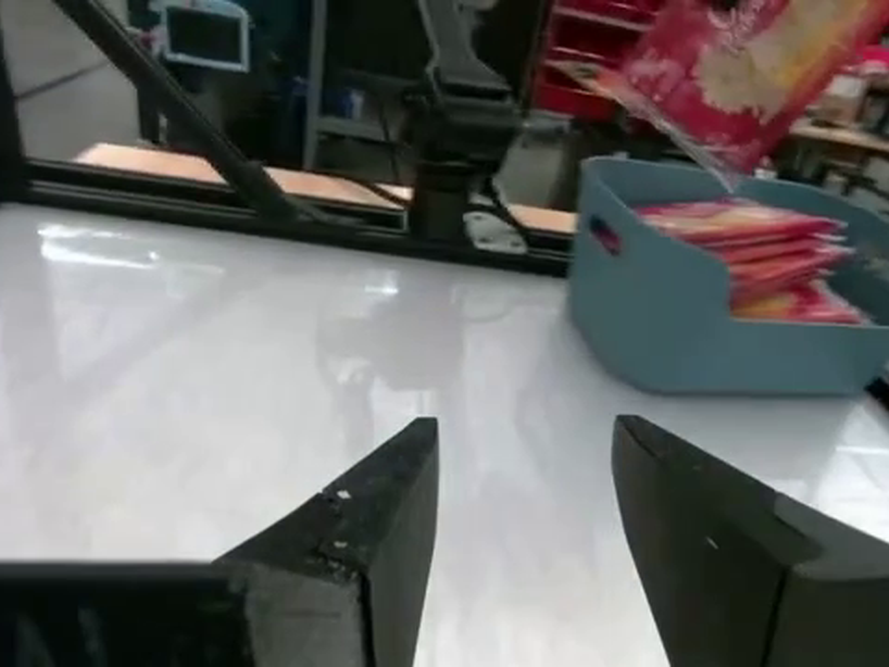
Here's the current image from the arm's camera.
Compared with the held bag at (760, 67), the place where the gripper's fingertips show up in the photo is lower.
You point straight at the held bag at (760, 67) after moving 153 mm to the right and 80 mm up.
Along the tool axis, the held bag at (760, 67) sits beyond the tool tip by 268 mm.
